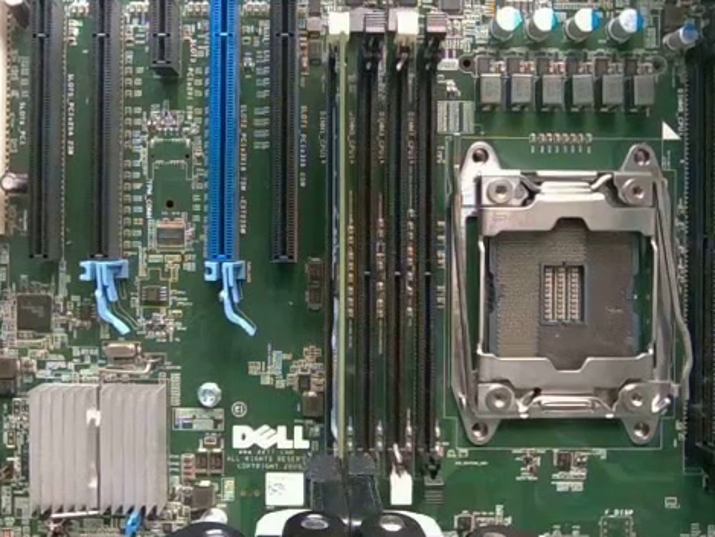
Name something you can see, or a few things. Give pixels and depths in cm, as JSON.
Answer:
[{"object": "bright-blue slot strip", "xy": [224, 135], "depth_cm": 19.9}, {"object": "ram", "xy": [336, 255], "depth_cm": 19.4}, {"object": "bare CPU socket", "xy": [564, 295], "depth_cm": 21.6}]

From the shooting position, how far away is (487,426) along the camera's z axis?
0.706 ft

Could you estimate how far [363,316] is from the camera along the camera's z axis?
0.210 meters

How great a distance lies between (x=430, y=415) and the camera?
0.212 metres

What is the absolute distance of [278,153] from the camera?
0.203 metres

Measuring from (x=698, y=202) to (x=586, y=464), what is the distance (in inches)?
3.91

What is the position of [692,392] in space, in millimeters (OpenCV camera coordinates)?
(116, 43, 218)

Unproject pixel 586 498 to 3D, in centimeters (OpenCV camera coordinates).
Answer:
(8.0, 8.1, 22.0)

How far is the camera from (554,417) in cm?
21.3

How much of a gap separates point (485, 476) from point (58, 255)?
168 millimetres

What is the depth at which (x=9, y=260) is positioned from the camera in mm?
203

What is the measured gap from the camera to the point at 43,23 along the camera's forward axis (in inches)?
7.59

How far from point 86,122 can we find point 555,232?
0.169 m

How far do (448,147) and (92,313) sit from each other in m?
0.139

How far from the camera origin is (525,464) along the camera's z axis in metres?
0.218
